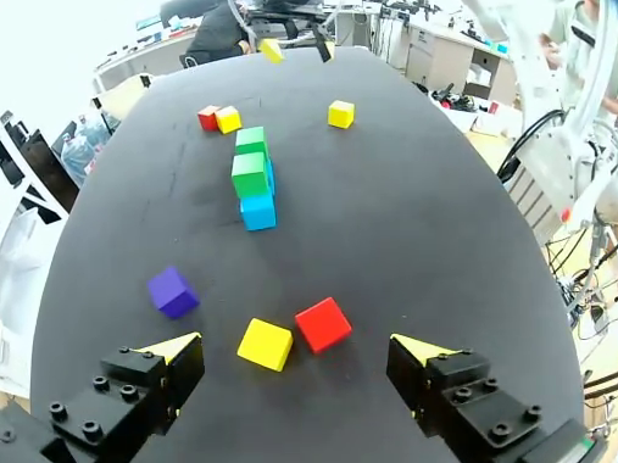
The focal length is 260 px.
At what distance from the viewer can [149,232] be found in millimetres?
260

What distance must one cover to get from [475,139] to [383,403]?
2.226 m

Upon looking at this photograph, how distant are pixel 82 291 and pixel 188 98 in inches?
18.09

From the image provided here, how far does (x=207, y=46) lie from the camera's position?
143.9cm

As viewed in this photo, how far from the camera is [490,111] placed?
165.1 cm

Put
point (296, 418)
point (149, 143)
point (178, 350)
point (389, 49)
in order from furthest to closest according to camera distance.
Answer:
point (389, 49) > point (149, 143) > point (296, 418) > point (178, 350)

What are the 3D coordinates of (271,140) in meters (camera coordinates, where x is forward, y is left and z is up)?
(0.348, 0.052, 0.130)

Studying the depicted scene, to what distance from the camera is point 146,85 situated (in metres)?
1.158

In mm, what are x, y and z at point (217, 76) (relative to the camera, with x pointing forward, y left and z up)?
(546, 228, 406)

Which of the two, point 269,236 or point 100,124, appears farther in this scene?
point 100,124

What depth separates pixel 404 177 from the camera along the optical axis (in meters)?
0.301

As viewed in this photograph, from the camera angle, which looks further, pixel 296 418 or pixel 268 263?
pixel 268 263

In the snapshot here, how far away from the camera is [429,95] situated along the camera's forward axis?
5.388 ft

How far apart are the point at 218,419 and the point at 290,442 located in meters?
0.060

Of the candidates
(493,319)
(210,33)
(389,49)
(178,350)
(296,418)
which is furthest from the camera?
(389,49)

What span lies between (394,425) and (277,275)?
16.6cm

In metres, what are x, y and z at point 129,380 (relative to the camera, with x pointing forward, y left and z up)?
(0.055, 0.055, -0.046)

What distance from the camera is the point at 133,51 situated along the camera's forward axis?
5.307ft

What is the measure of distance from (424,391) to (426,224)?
8.53 inches

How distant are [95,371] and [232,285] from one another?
0.594 ft

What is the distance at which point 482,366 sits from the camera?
2.46 inches

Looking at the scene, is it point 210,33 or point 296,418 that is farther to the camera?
point 210,33

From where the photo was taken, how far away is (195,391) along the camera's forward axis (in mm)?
166
